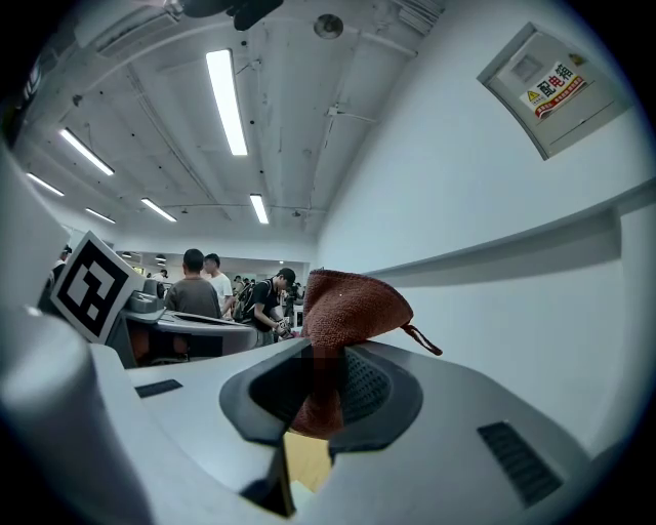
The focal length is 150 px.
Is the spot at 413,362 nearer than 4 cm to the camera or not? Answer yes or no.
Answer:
no
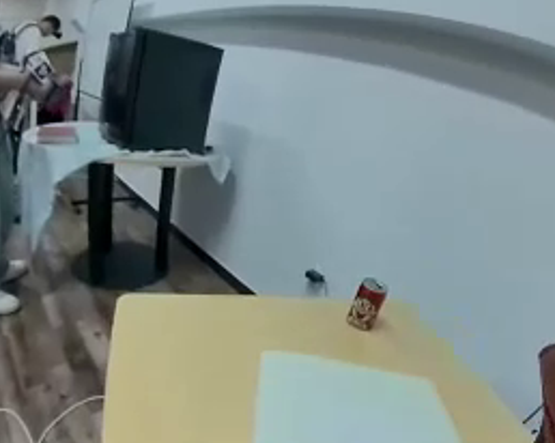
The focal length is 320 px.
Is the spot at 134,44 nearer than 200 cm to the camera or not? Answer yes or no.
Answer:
yes
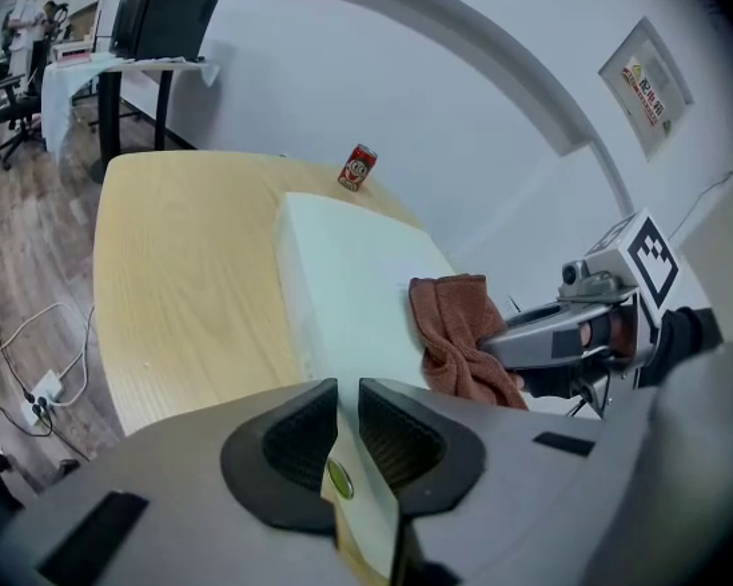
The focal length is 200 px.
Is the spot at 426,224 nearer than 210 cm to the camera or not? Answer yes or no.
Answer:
yes
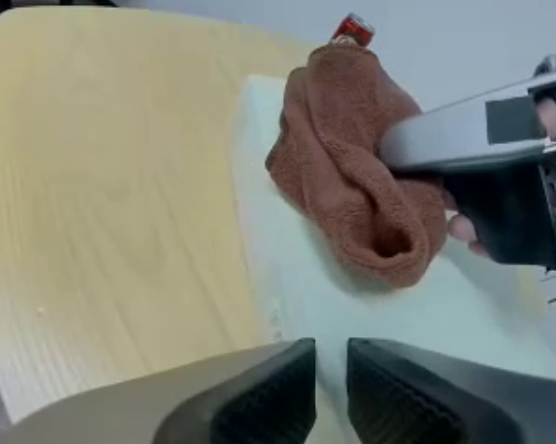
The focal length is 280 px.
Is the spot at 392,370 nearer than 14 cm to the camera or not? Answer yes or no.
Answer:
yes
